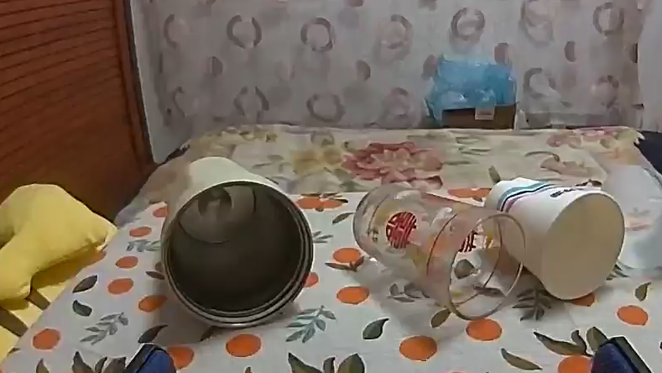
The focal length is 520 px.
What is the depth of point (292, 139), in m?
1.48
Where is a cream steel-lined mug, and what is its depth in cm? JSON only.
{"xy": [236, 248], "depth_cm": 34.8}
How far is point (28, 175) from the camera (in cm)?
82.2
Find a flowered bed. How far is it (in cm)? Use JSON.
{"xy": [429, 155], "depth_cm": 137.0}
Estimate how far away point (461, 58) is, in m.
2.16
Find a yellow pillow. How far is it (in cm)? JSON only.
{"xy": [1, 294], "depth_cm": 43.2}
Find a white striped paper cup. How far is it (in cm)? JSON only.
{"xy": [559, 231], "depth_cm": 29.3}
